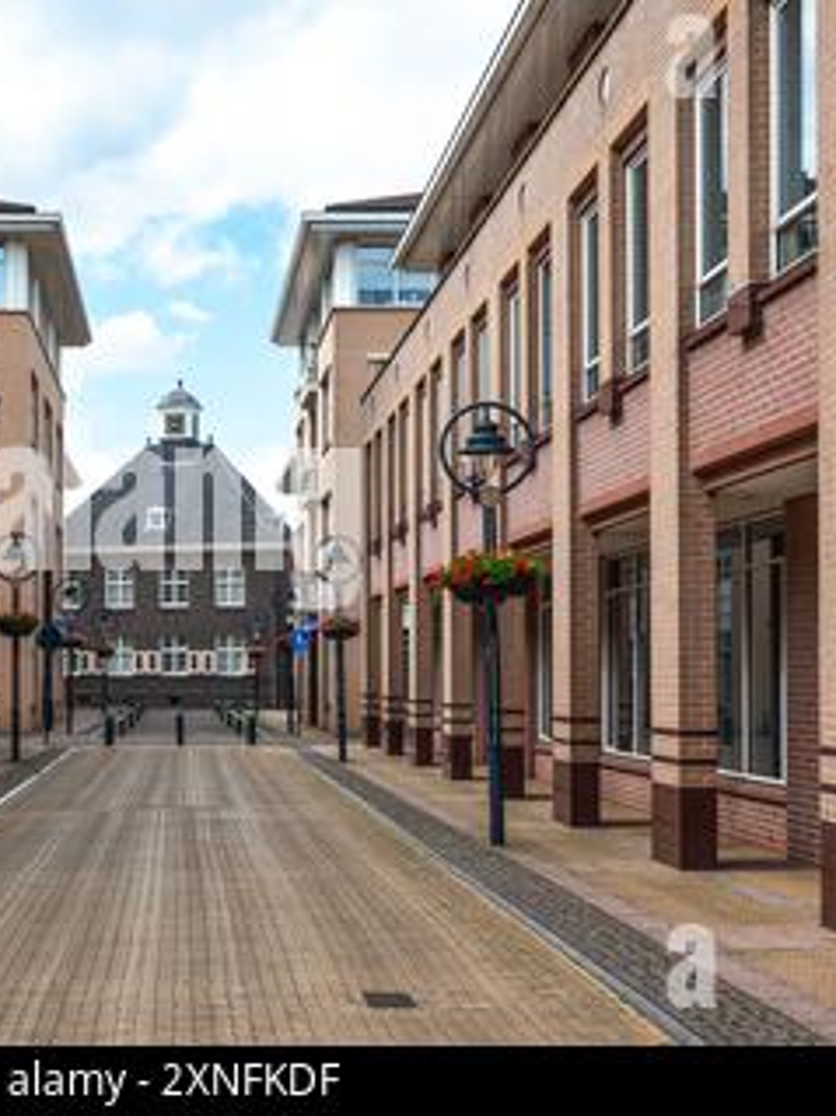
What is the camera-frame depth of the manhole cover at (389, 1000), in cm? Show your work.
Edges: (362, 999), (416, 1000)
Real size across the line of sight ≈ 28.7 cm
Size in pixels = √((416 - 362)² + (1000 - 999)²) = 54 px
Focal length ≈ 1760 px
Distance = focal length · real size / size in pixels = 1760 · 28.7 / 54 = 935.4 cm
